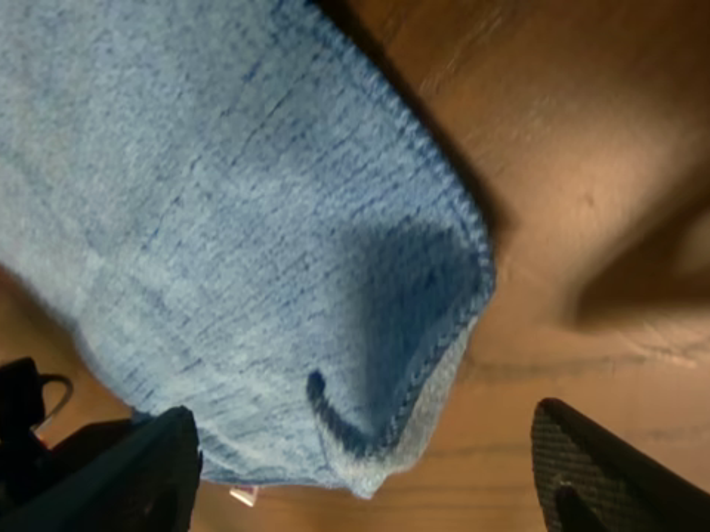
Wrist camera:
How far is the cloth seen at (167,147) beyond where the jaws currently end, along the gripper axis in meters? Answer in JSON. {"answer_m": 0.056}
Is the cloth seen at (167,147) on the gripper's line, within 0.04 m? Answer in JSON. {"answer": false}
